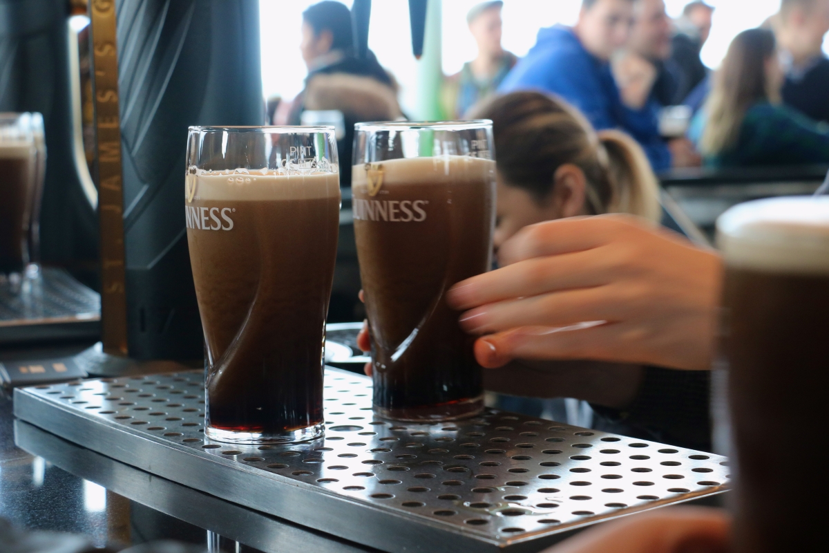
Prompt: Tell me if the glass of dark beer at x=262, y=274 is wider than 32 millimetres.
A) Yes
B) No
Response: A)

Prompt: Need to know how long the glass of dark beer at x=262, y=274 is before moving on.
A) 348 millimetres
B) 163 millimetres
Response: B)

